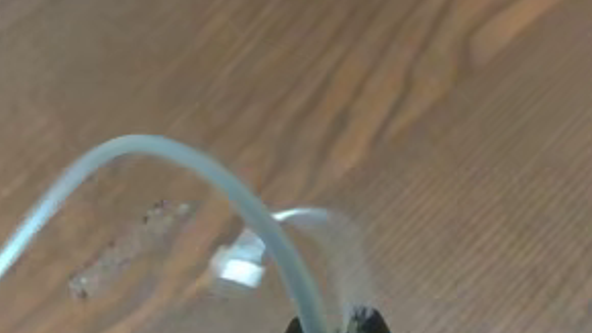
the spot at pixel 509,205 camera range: 15 inches
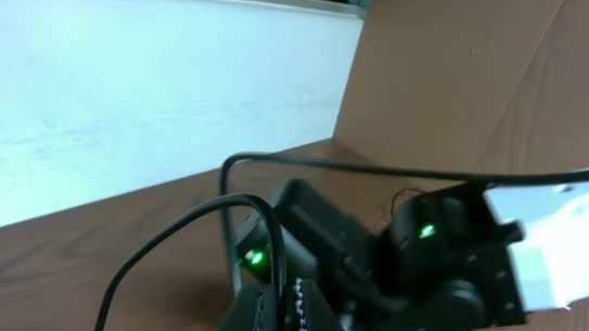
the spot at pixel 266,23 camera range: 29 inches
